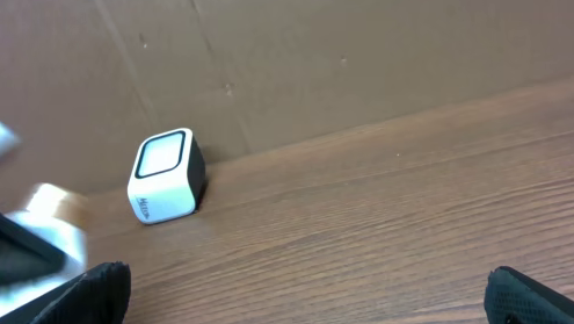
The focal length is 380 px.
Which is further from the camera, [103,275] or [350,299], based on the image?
[350,299]

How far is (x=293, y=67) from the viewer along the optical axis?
596 mm

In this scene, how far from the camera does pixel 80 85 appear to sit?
0.643 meters

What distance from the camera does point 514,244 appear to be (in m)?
0.316

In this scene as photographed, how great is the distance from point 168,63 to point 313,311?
0.458 metres

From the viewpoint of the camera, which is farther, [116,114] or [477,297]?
[116,114]

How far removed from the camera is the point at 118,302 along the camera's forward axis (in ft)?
0.311

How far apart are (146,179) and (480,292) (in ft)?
1.410

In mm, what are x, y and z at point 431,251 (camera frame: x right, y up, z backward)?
(132, -81, -339)

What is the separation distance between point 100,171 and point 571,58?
82.9 centimetres

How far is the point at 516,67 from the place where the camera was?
56.5 cm

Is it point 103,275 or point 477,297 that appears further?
point 477,297

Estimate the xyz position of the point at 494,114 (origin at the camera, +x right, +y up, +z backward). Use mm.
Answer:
(300, 68, -523)

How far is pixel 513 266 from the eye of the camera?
0.297 meters

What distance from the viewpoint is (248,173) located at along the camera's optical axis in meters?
0.598

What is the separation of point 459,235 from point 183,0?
0.494m

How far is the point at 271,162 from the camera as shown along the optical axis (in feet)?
2.007
